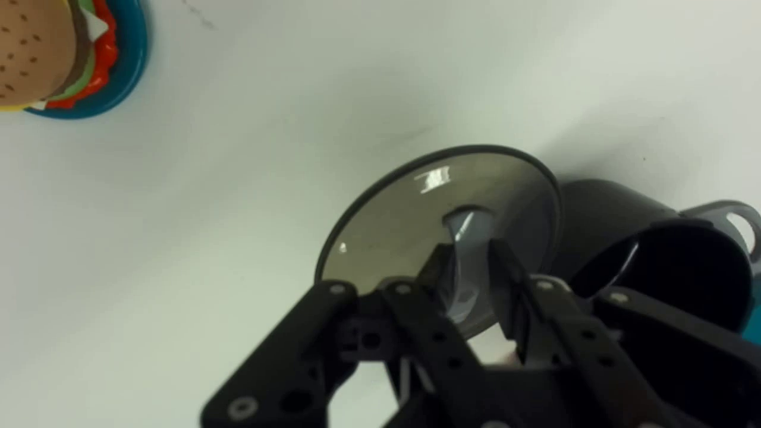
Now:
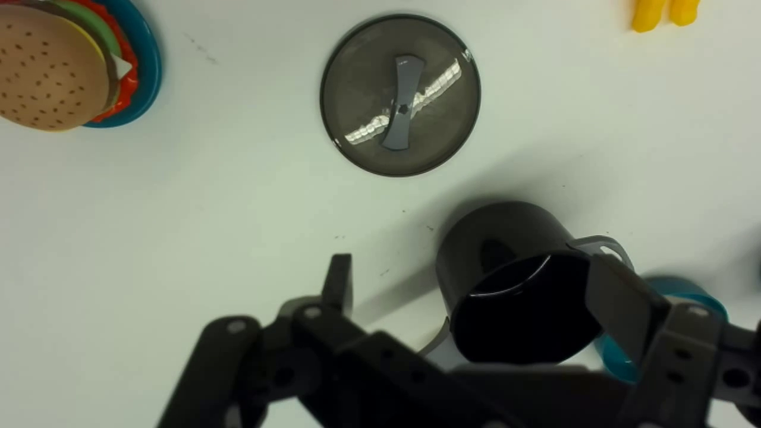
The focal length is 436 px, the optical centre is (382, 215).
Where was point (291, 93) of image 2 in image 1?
[307, 60]
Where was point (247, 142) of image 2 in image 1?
[256, 128]
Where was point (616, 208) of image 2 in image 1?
[712, 182]
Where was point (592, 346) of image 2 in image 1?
hidden
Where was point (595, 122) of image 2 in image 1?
[679, 72]
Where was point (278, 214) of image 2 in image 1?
[297, 219]
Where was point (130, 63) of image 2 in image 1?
[106, 23]
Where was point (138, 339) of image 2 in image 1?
[130, 398]
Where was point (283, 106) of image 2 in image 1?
[297, 77]
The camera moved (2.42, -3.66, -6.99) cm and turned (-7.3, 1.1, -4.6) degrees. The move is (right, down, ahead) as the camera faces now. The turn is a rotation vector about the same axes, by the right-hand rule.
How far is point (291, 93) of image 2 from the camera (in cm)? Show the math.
Match in image 1: (307, 60)
Lens distortion: small
Corrected for the turn = (307, 60) rotated by (7.3, -1.1, 4.6) degrees = (310, -13)
Disparity in y = -13 − 93 = -106 px
Pixels from centre = -13 − 215 = -228 px
Depth = (focal length × move down − pixels from centre × move ahead) ÷ disparity = (436 × (-3.66) − (-228) × (-6.99)) ÷ (-106) = (-1595.76 − 1593.72) ÷ (-106) = -3189.48 ÷ (-106) = 30.1 cm
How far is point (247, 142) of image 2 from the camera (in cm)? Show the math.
Match in image 1: (256, 128)
Lens distortion: small
Corrected for the turn = (256, 128) rotated by (7.3, -1.1, 4.6) degrees = (252, 57)
Disparity in y = 57 − 142 = -85 px
Pixels from centre = 57 − 215 = -158 px
Depth = (focal length × move down − pixels from centre × move ahead) ÷ disparity = (436 × (-3.66) − (-158) × (-6.99)) ÷ (-85) = (-1595.76 − 1104.42) ÷ (-85) = -2700.18 ÷ (-85) = 31.8 cm
